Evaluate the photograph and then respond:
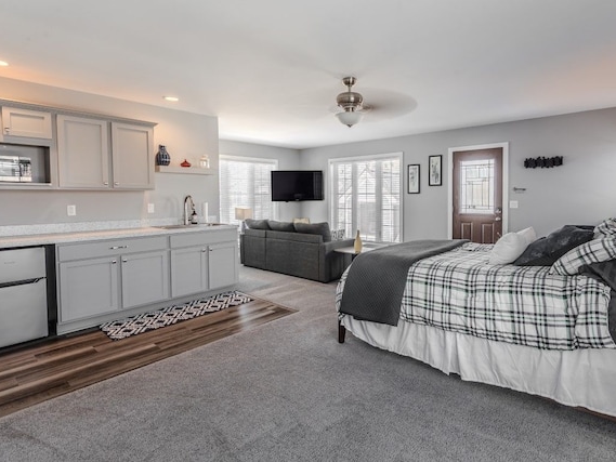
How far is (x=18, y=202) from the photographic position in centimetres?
366

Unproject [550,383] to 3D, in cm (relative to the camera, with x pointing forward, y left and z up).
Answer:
(218, -142, -89)

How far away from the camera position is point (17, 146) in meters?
3.59

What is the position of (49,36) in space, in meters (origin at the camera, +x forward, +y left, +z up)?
(2.68, 1.86, 1.40)

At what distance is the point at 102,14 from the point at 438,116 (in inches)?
171

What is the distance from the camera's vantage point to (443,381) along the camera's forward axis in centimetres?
255

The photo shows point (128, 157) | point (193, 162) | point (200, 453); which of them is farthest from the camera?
point (193, 162)

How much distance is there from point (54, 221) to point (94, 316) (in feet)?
3.66

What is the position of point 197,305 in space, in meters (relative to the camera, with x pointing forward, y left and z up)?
(4.37, 1.29, -0.87)

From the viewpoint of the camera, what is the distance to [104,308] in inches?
145

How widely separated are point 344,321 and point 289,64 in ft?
7.50

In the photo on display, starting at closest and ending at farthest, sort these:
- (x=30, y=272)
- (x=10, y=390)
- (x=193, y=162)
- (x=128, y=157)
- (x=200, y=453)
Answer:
(x=200, y=453)
(x=10, y=390)
(x=30, y=272)
(x=128, y=157)
(x=193, y=162)

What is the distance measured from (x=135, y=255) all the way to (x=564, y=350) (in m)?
3.73

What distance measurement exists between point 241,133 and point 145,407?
5136 mm

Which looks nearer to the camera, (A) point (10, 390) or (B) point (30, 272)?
(A) point (10, 390)

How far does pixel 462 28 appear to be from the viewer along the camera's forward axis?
8.53 ft

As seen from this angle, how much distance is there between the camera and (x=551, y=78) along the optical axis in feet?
12.1

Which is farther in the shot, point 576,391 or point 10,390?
point 10,390

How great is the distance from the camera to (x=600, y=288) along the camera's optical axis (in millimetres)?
2035

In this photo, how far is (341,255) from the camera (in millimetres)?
5669

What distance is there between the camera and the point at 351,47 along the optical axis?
9.48ft

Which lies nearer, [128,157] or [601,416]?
[601,416]

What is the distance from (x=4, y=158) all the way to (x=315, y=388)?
347 centimetres
